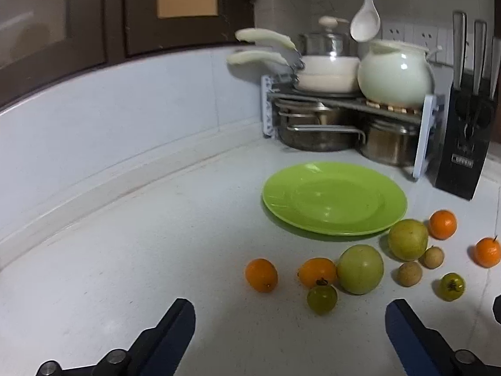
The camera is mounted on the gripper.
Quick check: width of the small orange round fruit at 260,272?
The small orange round fruit at 260,272 has a width of 3.5 cm.
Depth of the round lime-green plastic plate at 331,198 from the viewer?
The depth of the round lime-green plastic plate at 331,198 is 41.5 cm.
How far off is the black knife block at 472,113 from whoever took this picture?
The camera sees the black knife block at 472,113 at a depth of 34.0 cm.
